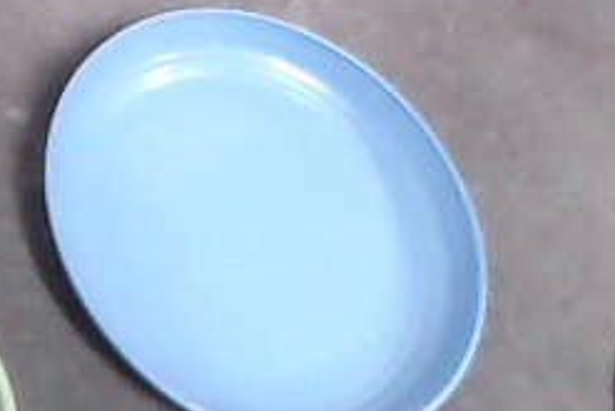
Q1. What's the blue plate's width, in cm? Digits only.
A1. 19.9

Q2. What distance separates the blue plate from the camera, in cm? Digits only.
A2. 48.6

